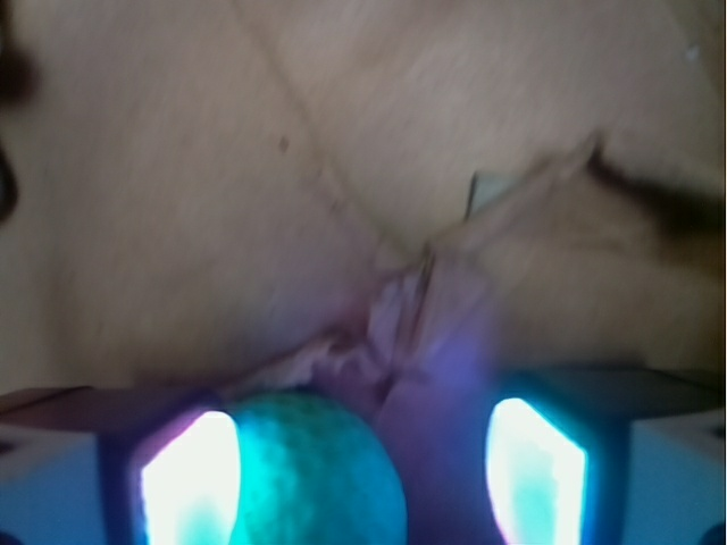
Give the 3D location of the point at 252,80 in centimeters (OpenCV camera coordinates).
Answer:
(-1.7, -3.7, 6.8)

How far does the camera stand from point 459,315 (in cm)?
7.8

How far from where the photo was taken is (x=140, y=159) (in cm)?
7.1

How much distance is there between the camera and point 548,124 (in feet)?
0.231

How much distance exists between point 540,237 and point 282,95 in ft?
0.189

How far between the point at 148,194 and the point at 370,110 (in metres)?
0.047

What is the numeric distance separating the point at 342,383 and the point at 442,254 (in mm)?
34

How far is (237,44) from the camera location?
0.218 feet

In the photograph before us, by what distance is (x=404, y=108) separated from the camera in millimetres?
70

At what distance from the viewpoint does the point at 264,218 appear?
7.5 cm

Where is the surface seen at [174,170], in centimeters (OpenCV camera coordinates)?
(-3.3, -2.1, 7.2)

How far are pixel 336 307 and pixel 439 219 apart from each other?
0.028 meters

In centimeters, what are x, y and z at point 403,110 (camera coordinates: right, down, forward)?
(1.1, -3.2, 7.0)

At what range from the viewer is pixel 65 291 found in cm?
7.8

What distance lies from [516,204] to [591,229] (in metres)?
0.017

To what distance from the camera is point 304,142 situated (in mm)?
71

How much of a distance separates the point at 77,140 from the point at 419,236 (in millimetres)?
71

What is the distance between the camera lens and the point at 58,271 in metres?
0.076
